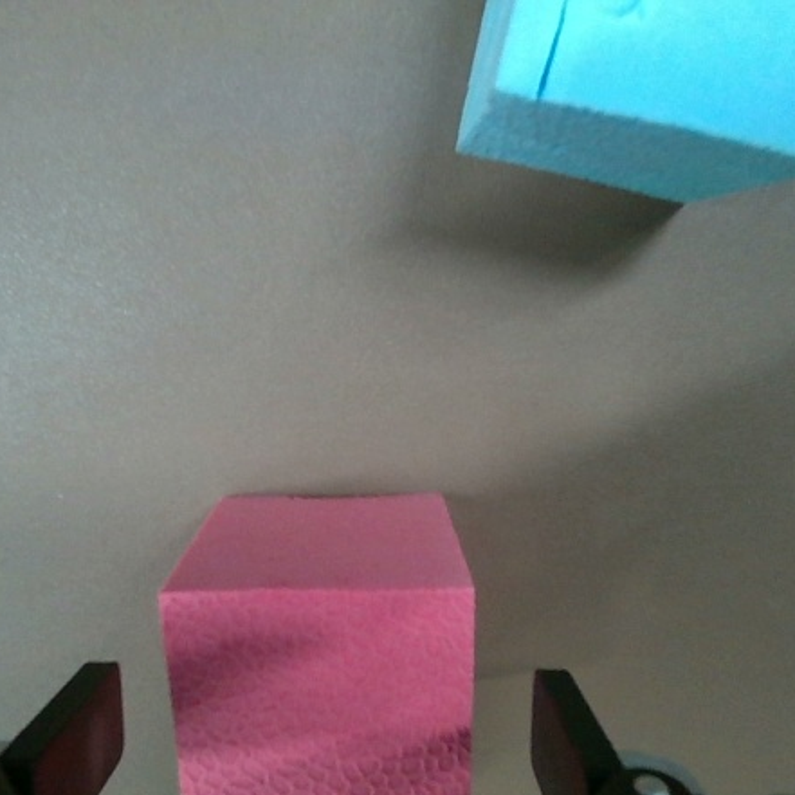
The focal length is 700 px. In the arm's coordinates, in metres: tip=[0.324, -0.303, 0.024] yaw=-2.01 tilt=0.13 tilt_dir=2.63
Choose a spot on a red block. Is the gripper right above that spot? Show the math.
Red block: pixel (319, 667)
Going straight down, the gripper lands at: (327, 704)
Error right in the picture ≈ 0.001 m
Error up in the picture ≈ 0.024 m
Picture right, in the arm's axes = (cos(yaw), sin(yaw)) = (cos(-2.01), sin(-2.01)) = (-0.425, -0.905)
Picture up, in the arm's axes = (-sin(yaw), cos(yaw)) = (0.905, -0.425)
Move = error right × picture right + error up × picture up = 0.001 × (-0.425, -0.905) + 0.024 × (0.905, -0.425) = (0.021, -0.011) m
Goal = tip + move = (0.324, -0.303) + (0.021, -0.011) = (0.345, -0.314) m
Length of the move = √(0.021² + (-0.011)²) = 0.024 m
Lined up (within 0.02 m)? 0.024 ≥ 0.02, so no
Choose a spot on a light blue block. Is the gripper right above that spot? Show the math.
Light blue block: pixel (682, 92)
Going straight down, the gripper lands at: (327, 704)
Error right in the picture ≈ 0.062 m
Error up in the picture ≈ 0.125 m
Picture right, in the arm's axes = (cos(yaw), sin(yaw)) = (cos(-2.01), sin(-2.01)) = (-0.425, -0.905)
Picture up, in the arm's axes = (-sin(yaw), cos(yaw)) = (0.905, -0.425)
Move = error right × picture right + error up × picture up = 0.062 × (-0.425, -0.905) + 0.125 × (0.905, -0.425) = (0.087, -0.109) m
Goal = tip + move = (0.324, -0.303) + (0.087, -0.109) = (0.411, -0.412) m
Length of the move = √(0.087² + (-0.109)²) = 0.139 m
Lined up (within 0.02 m)? 0.139 ≥ 0.02, so no
